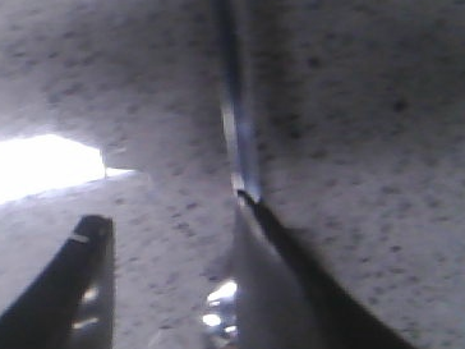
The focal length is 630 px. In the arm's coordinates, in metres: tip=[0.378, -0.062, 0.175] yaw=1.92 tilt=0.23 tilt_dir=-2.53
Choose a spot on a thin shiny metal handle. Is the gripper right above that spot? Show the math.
Thin shiny metal handle: pixel (226, 51)
Spot straight below the gripper: (191, 168)
Gap right in the image: about 0.010 m
Gap up in the image: about 0.034 m
Image right, in the arm's axes = (cos(yaw), sin(yaw)) = (cos(1.92), sin(1.92)) = (-0.342, 0.940)
Image up, in the arm's axes = (-sin(yaw), cos(yaw)) = (-0.940, -0.342)
Move = gap right * image right + gap up * image up = 0.010 * (-0.342, 0.940) + 0.034 * (-0.940, -0.342) = (-0.035, -0.002) m
New position = tip + move = (0.378, -0.062) + (-0.035, -0.002) = (0.343, -0.064) m
Length of the move = sqrt((-0.035)^2 + (-0.002)^2) = 0.035 m
Lined up (within 0.02 m)? 0.035 >= 0.02, so no
